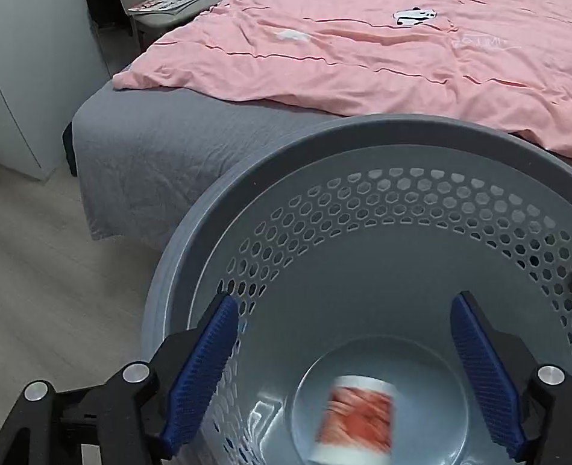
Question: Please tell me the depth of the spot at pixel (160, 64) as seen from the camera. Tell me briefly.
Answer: 62.1 cm, roughly.

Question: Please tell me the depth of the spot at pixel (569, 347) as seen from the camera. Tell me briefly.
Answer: 19.0 cm, roughly.

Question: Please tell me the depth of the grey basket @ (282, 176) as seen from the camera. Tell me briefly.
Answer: 20.8 cm, roughly.

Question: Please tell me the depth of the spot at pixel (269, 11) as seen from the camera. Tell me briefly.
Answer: 70.7 cm, roughly.

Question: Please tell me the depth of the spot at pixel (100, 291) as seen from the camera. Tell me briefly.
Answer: 94.0 cm, roughly.

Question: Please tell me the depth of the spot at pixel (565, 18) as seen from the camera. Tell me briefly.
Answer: 65.2 cm, roughly.

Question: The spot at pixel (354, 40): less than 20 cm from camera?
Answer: No.

